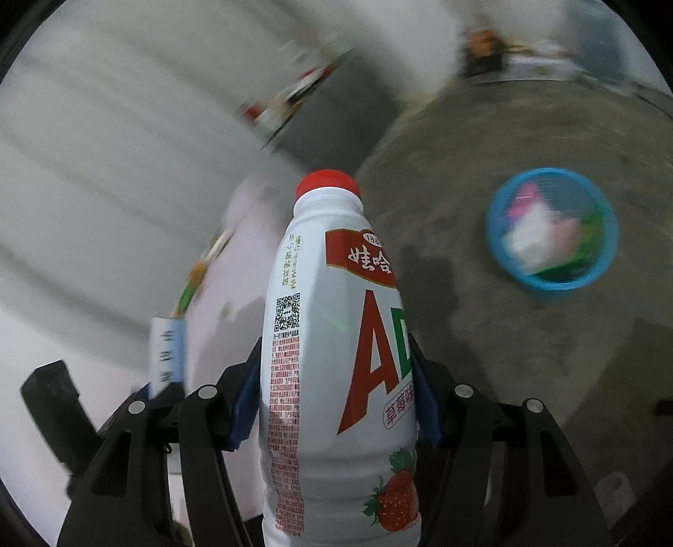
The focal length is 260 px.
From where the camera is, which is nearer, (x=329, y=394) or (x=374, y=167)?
(x=329, y=394)

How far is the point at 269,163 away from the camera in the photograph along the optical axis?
3.576 ft

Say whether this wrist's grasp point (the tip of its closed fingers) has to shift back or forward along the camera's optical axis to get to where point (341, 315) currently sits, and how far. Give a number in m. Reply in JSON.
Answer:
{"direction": "back", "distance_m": 0.044}

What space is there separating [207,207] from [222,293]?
31.90 inches

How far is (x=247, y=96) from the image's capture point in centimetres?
94.6

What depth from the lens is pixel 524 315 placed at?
488 millimetres

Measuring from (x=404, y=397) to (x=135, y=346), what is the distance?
1615 millimetres

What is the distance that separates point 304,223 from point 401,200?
876 mm

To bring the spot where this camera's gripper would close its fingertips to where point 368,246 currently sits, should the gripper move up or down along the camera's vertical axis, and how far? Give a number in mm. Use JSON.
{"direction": "up", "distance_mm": 50}

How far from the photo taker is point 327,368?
7.7 centimetres

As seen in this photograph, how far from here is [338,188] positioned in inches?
5.01

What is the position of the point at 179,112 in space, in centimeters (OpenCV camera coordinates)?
(-64.3, -69.7, 77.4)

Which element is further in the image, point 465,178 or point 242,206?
point 465,178

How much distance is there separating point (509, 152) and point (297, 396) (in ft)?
3.058

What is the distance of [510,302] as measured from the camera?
524 millimetres

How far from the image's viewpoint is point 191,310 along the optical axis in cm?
56.6

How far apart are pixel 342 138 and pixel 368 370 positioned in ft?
3.751

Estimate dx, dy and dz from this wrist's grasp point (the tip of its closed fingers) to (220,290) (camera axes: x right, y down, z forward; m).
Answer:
(-0.217, -0.015, 0.334)

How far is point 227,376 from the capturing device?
0.283ft

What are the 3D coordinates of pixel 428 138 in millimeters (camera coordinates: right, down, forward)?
(399, -589, 911)

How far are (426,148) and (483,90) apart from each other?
0.443 m

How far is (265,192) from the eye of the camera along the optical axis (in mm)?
651

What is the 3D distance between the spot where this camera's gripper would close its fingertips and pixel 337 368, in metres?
0.054

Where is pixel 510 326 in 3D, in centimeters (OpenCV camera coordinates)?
(42.2, 11.2, 50.5)

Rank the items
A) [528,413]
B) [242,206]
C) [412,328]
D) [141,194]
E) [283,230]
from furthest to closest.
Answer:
1. [141,194]
2. [412,328]
3. [242,206]
4. [283,230]
5. [528,413]

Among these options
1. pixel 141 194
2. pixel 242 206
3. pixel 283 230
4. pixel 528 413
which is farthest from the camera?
pixel 141 194

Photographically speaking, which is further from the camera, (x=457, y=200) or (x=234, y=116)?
(x=234, y=116)
